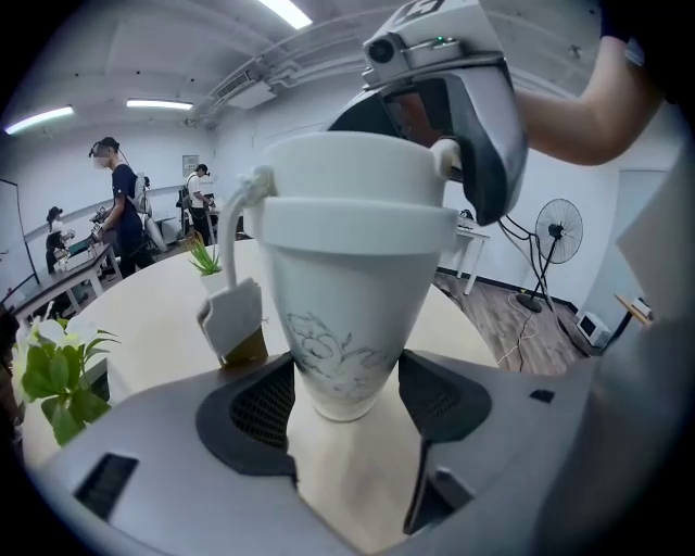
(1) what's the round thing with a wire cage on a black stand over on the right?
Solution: a standing fan
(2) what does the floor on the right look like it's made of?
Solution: wood or wood-look planks
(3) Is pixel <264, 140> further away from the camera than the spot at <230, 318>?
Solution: Yep.
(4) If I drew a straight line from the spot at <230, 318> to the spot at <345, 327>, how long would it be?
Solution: Estimated: 4.4cm.
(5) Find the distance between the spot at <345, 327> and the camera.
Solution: Approximately 5.0cm.
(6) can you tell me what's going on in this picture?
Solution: a gripper is around white cups with a floral drawing above a round pale table, while another gripper reaches in from above and people work in the room behind.
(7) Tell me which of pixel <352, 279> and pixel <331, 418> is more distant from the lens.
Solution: Looks like pixel <331, 418>.
